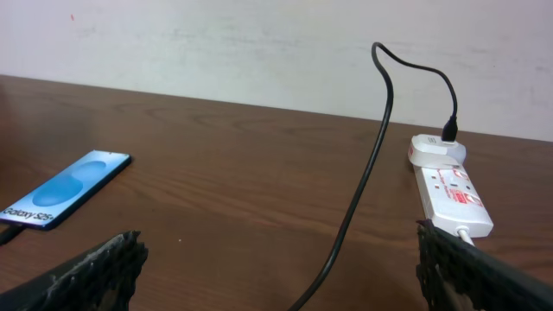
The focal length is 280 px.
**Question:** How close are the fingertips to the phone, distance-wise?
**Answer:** From the end effector fingertips to the phone it is 14 inches.

